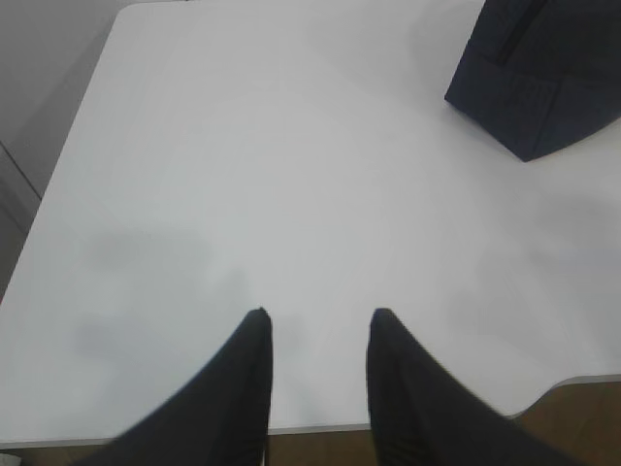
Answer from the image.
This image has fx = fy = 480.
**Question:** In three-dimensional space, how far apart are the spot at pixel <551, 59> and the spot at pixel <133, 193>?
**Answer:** 40.4 cm

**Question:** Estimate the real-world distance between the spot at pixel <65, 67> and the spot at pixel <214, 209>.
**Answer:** 56.1 cm

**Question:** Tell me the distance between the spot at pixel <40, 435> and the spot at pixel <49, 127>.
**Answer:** 75.3 cm

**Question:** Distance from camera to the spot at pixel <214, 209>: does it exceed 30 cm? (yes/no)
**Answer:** yes

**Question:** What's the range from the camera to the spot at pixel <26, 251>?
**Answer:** 44.0 cm

